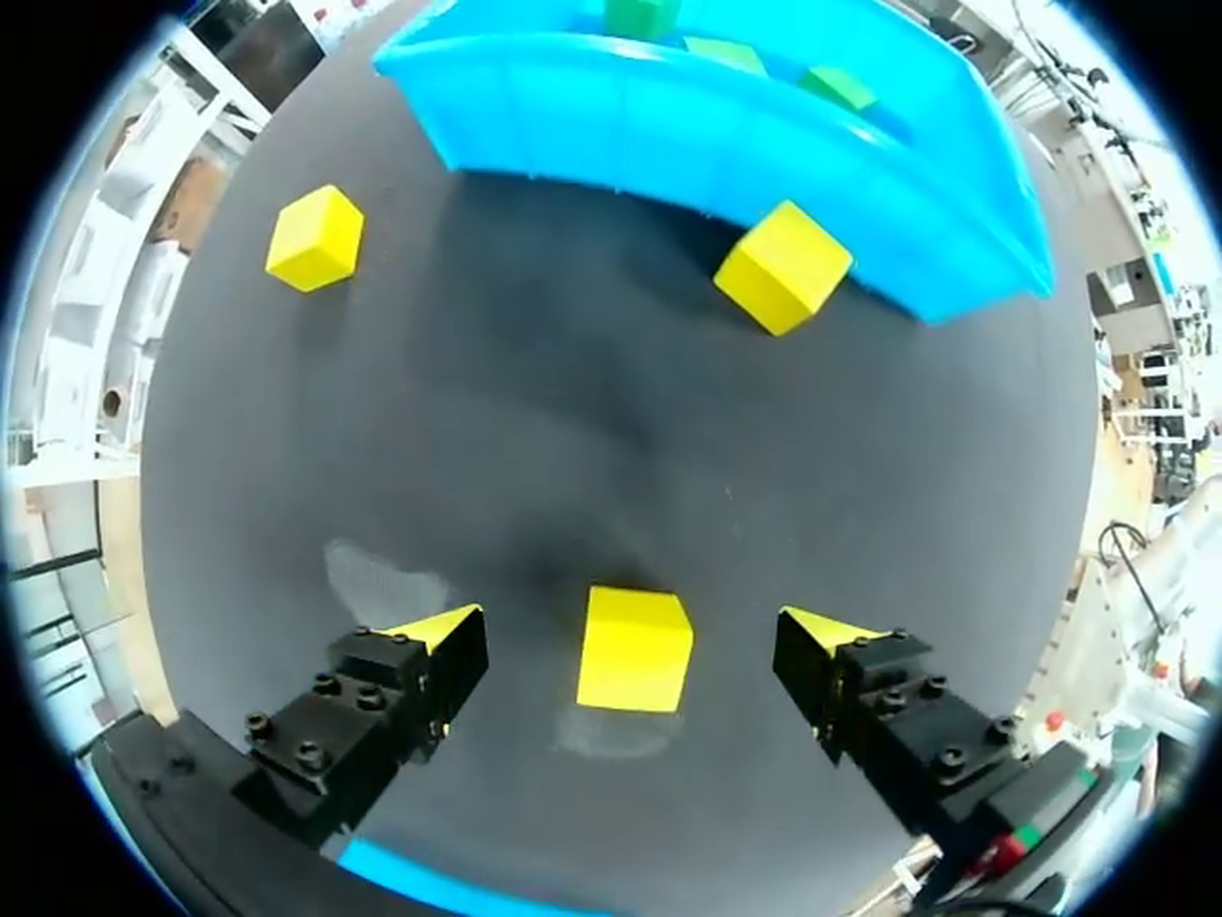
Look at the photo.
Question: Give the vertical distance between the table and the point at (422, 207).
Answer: 0 millimeters

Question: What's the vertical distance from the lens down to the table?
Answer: 132 millimeters

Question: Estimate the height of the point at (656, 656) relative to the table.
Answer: 30 millimeters

